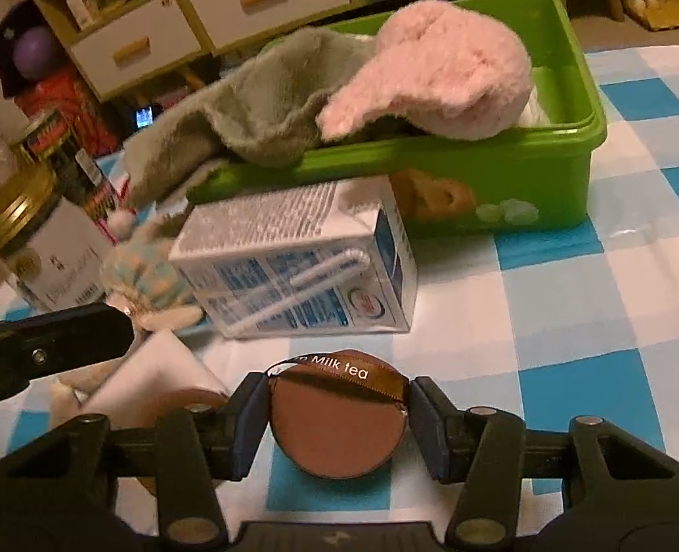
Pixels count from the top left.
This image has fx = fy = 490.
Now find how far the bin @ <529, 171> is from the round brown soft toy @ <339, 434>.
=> 148 mm
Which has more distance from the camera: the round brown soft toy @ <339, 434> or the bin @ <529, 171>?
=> the bin
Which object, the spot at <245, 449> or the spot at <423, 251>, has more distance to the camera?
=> the spot at <423, 251>
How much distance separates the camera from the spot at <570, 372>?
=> 184 mm
